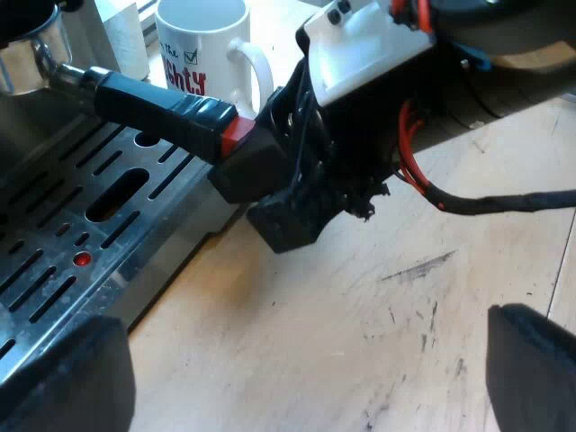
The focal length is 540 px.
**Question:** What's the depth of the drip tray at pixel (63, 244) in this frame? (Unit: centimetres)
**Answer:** 35.0cm

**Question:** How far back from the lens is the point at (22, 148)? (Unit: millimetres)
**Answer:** 390mm

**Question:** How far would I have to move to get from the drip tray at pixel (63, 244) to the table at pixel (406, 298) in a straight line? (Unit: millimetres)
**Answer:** 239mm

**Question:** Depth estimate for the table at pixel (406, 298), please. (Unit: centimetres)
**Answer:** 40.2cm

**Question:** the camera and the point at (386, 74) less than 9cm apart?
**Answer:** no

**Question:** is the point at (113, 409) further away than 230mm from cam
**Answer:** no

